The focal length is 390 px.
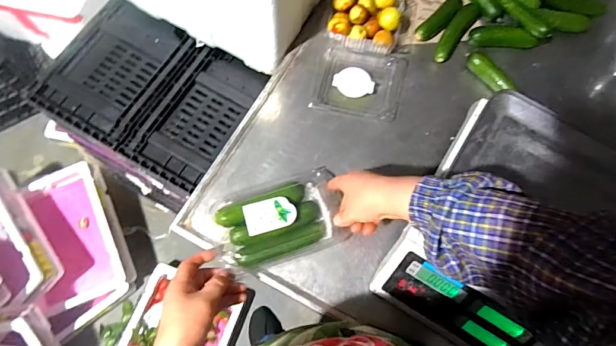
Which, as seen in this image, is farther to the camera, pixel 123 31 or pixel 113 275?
pixel 113 275

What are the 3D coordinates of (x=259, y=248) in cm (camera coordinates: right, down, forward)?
(-6.5, 10.2, 52.7)

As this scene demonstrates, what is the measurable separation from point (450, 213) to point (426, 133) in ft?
0.905

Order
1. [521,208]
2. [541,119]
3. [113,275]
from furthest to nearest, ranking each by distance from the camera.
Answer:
[113,275] > [541,119] > [521,208]

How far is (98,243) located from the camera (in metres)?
1.180

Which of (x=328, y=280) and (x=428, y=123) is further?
(x=428, y=123)

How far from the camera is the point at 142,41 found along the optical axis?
732 mm

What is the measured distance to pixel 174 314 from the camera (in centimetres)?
43.6

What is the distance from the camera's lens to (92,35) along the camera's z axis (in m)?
0.731

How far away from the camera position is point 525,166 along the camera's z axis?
49.5cm

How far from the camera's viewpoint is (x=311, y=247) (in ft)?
1.796

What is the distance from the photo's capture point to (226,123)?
703 millimetres

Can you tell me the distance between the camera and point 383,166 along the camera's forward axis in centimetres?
60.2

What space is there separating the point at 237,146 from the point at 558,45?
58.4 cm

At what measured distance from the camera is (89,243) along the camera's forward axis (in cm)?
118.2

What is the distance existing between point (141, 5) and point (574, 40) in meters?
0.787

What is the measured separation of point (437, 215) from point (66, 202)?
120.3cm

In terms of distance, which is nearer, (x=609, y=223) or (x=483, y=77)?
(x=609, y=223)

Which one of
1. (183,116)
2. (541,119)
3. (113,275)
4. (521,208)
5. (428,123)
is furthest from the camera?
(113,275)

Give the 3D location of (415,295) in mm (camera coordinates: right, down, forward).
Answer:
(140, 161, 510)

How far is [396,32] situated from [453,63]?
0.363 feet

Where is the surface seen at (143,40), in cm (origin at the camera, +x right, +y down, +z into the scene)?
(-30.7, -24.8, 73.2)

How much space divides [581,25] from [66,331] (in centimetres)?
143.2
